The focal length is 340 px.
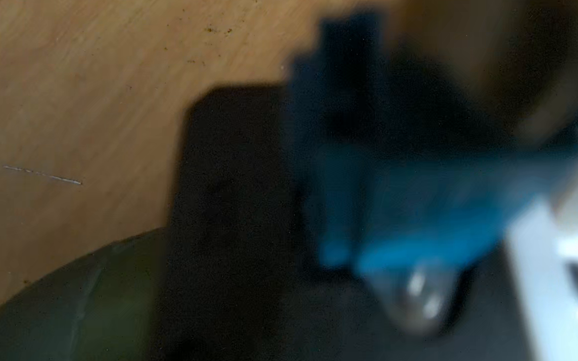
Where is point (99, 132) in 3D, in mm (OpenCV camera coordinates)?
(-126, -30, 250)

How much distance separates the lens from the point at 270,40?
0.274 m

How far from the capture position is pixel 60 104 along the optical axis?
0.256m

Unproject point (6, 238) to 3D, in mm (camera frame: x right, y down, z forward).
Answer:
(-169, 34, 228)

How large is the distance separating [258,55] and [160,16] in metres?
0.081

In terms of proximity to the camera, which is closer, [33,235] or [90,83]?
[33,235]

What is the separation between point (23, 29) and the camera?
275 mm

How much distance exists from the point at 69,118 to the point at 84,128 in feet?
0.042

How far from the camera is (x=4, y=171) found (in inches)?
9.51

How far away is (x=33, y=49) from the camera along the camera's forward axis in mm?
270

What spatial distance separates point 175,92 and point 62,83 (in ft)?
0.249

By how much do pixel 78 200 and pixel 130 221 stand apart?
3.5 cm

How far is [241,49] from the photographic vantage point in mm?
271

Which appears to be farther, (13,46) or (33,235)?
(13,46)

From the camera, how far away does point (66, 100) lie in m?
0.257

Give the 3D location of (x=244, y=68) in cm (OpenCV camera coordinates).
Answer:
(-3.2, -8.0, 26.6)

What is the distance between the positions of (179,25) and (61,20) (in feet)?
0.276

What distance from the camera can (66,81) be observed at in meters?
0.262

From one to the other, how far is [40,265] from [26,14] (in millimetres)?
177

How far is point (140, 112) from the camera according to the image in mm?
254
